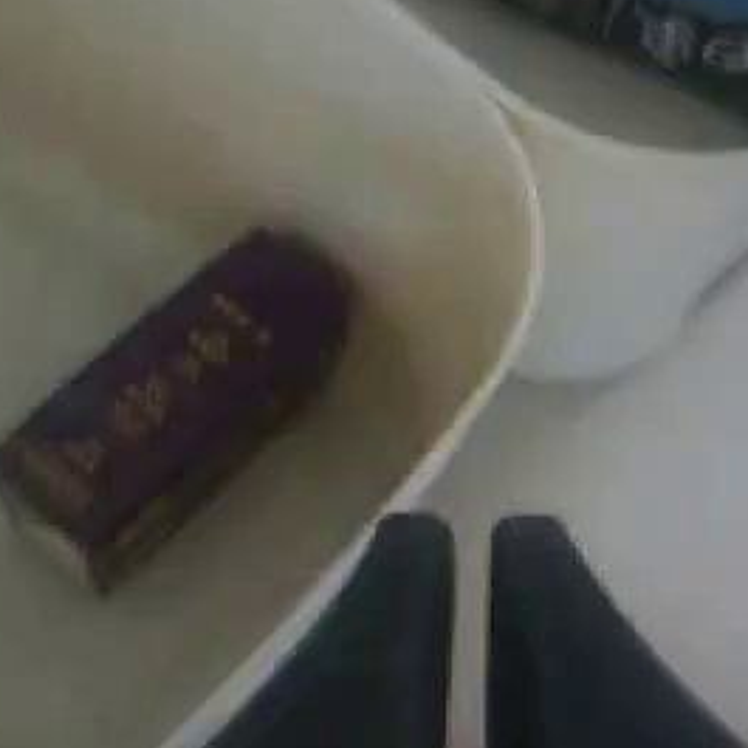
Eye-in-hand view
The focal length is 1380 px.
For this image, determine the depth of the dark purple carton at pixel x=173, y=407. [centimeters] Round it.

32 centimeters.

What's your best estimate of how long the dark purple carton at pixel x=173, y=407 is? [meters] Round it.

0.09 meters.

